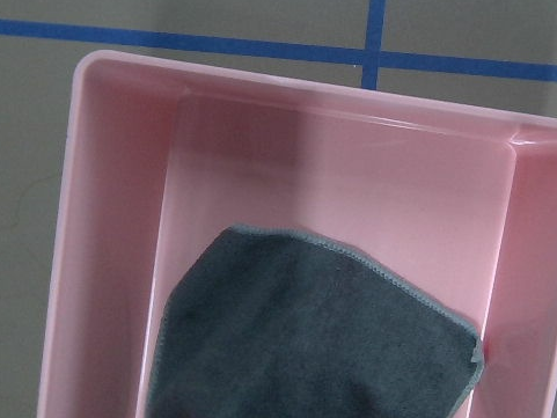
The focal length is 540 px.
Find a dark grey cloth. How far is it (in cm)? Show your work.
Position in the image: (299, 351)
Endpoints: (159, 340), (478, 340)
Apparent span = 478 − 159 = 319 px
Physical span ≈ 21.1 cm
Distance = focal length × physical span ÷ apparent span = 540 × 21.1 ÷ 319 = 35.7 cm
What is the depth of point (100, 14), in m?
0.35
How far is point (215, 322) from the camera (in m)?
0.35
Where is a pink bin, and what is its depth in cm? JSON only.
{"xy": [468, 198], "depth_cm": 33.8}
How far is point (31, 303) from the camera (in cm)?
37.0
